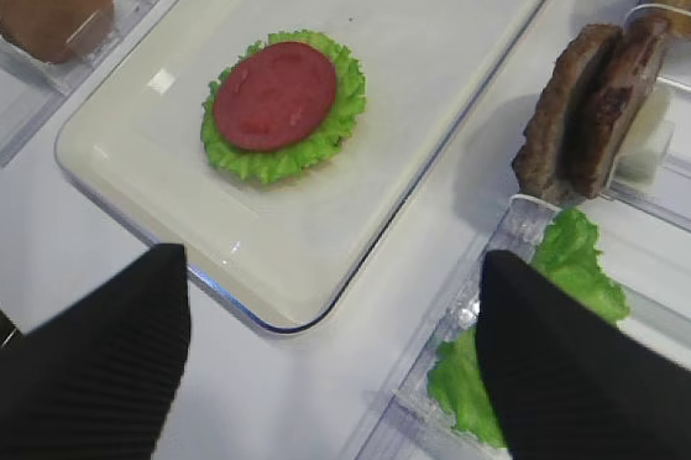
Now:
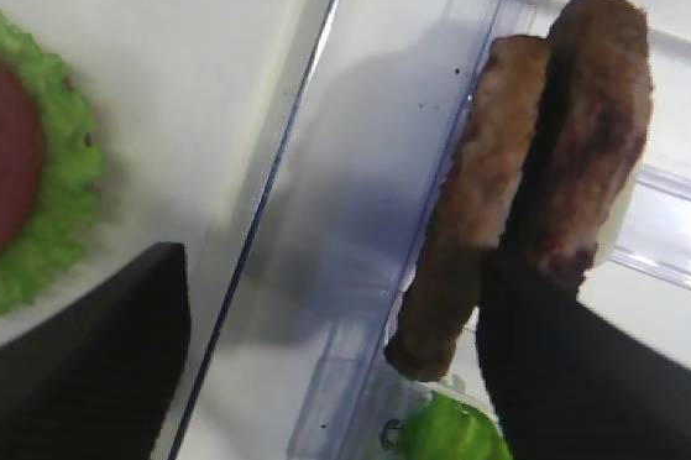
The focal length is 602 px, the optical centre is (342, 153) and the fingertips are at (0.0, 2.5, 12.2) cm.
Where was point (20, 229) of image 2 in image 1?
[307, 136]
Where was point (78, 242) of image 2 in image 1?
[339, 146]
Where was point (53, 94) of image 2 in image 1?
[348, 75]
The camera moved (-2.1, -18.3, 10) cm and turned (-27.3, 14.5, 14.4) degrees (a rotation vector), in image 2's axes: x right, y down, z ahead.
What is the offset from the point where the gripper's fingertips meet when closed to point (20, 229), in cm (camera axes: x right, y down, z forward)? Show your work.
Match in image 1: (307, 136)
Lens distortion: small
Corrected for the turn = (307, 136) rotated by (27.3, -14.5, -14.4) degrees = (85, -154)
Shift in y = -154 - 229 = -383 px
Pixels from centre = -154 - 153 = -307 px
Depth = (focal length * move down - pixels from centre * move ahead) / shift = (602 * (-18.3) - (-307) * 10) / (-383) = (-11016.6 - (-3070)) / (-383) = -7946.6 / (-383) = 20.7 cm
Right of the camera ~ -10.9 cm
Down from the camera ~ 2.6 cm
Offset = (right, down, depth) - fingertips = (-10.9, 2.6, 20.7) - (0.0, 2.5, 12.2) = (-10.9, 0.1, 8.5) cm
If I closed now, would that point be between the fingertips? no
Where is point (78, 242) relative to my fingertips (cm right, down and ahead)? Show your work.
Match in image 1: (339, 146)
Lens distortion: small
Corrected for the turn = (339, 146) rotated by (27.3, -14.5, -14.4) degrees = (128, -148)
Shift in y = -148 - 242 = -390 px
Pixels from centre = -148 - 153 = -301 px
Depth = (focal length * move down - pixels from centre * move ahead) / shift = (602 * (-18.3) - (-301) * 10) / (-390) = (-11016.6 - (-3010)) / (-390) = -8006.6 / (-390) = 20.5 cm
Right of the camera = (x - centre x) * depth / focal length = (78 - 342) * 20.5 / 602 = -9.0 cm
Down from the camera = (y - centre y) * depth / focal length = (242 - 153) * 20.5 / 602 = 3.0 cm
Offset = (right, down, depth) - fingertips = (-9.0, 3.0, 20.5) - (0.0, 2.5, 12.2) = (-9.0, 0.5, 8.3) cm
If I closed now, would that point be between the fingertips? no
